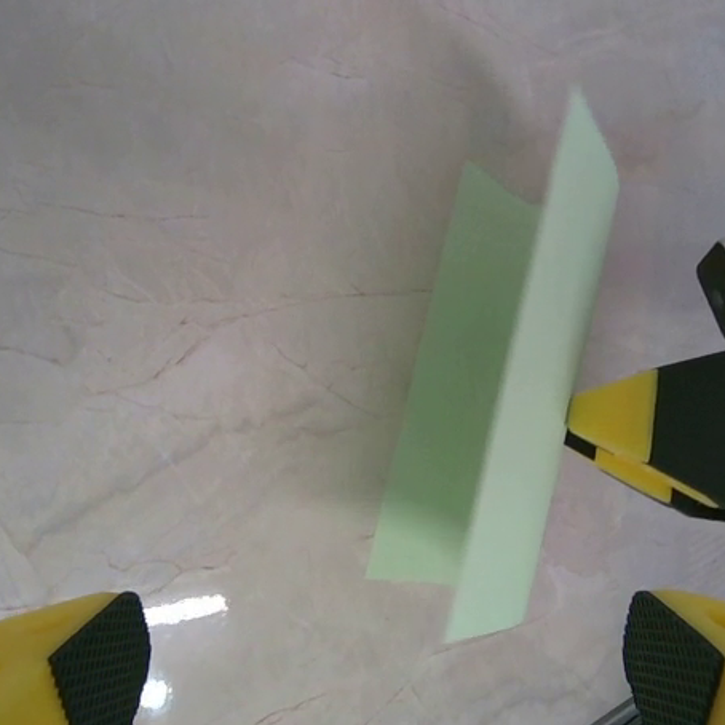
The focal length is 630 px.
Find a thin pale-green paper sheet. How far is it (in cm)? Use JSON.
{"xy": [521, 374], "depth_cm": 21.4}
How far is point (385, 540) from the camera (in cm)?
26.8
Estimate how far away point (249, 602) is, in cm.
22.1
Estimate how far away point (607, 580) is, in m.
0.429
